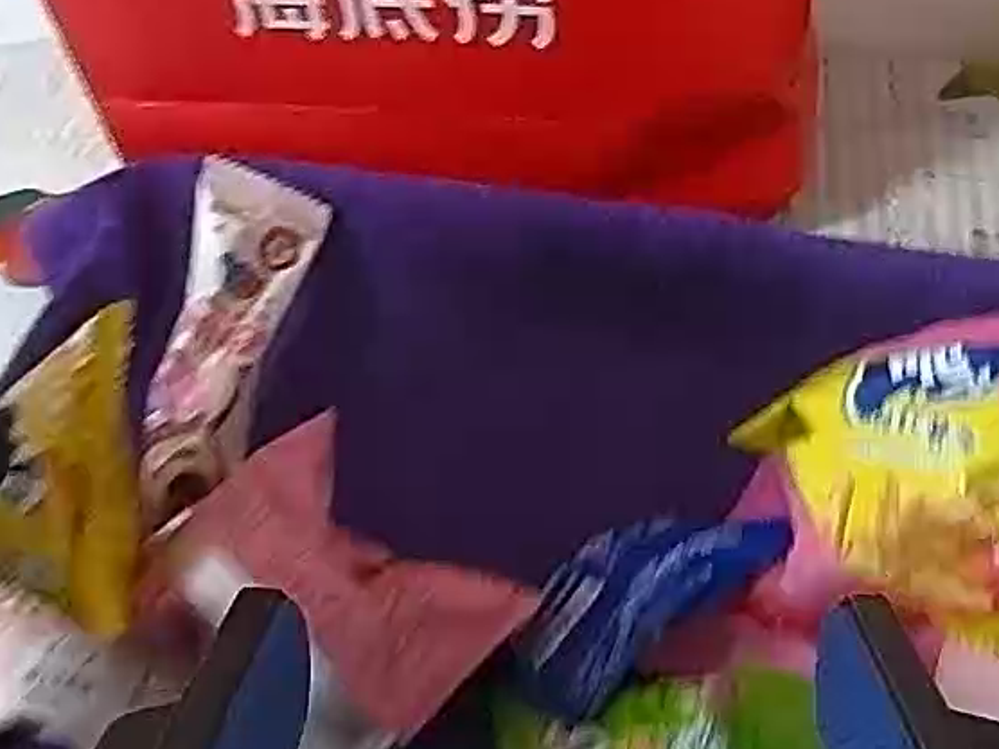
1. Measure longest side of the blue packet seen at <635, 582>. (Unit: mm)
56 millimetres
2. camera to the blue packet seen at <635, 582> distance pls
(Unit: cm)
22.3 centimetres
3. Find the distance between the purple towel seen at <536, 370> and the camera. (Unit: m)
0.298 metres
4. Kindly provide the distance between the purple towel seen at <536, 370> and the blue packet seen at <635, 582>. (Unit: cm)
8.9 centimetres
